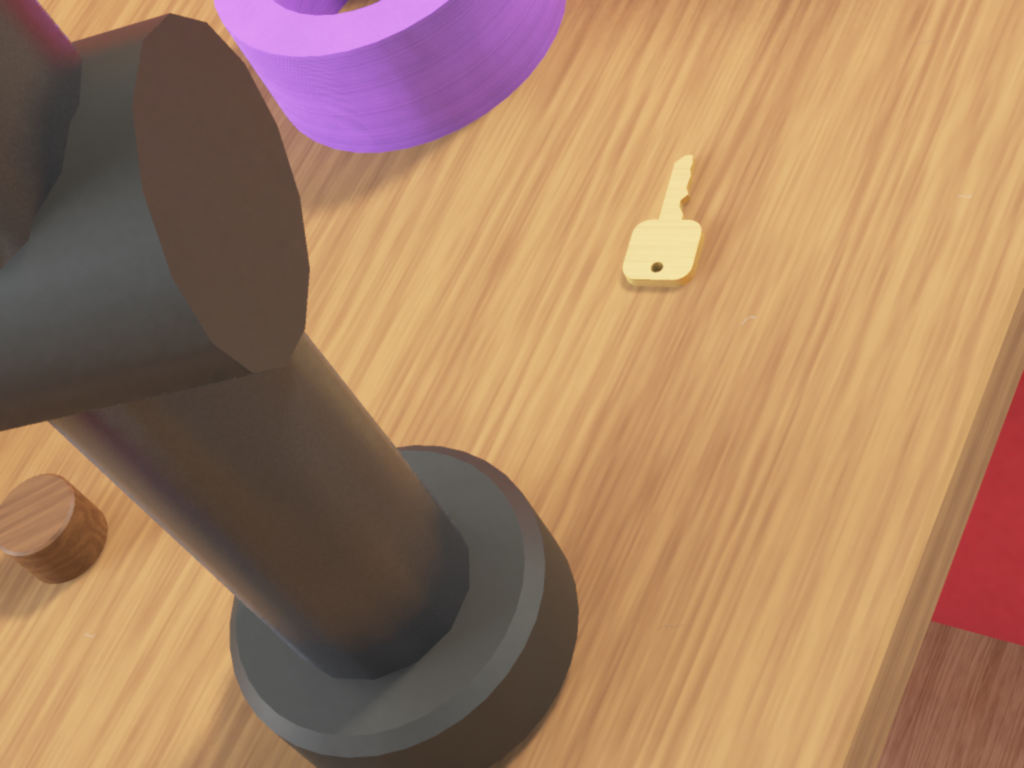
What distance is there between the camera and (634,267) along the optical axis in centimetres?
51.3

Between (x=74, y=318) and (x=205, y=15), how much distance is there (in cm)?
38.5

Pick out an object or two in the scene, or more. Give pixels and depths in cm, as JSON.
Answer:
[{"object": "key", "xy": [667, 238], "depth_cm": 51.4}]

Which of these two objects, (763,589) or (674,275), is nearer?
(763,589)

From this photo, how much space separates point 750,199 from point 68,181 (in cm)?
26.9

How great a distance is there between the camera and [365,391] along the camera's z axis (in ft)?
1.733

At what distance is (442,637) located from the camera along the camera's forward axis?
0.429 meters

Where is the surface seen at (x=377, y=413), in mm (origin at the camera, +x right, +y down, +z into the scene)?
(-41, 9, 522)

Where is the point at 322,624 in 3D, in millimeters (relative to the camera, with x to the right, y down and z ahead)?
(-44, 56, 405)

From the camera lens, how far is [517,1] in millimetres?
560

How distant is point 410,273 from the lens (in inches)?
21.58

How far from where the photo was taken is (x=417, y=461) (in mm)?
462

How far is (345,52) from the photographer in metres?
0.543

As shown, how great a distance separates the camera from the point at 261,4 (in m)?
0.570

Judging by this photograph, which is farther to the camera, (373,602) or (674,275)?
(674,275)

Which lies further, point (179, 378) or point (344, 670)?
point (344, 670)

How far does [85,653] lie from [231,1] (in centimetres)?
22.0

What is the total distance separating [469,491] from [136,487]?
0.377 ft
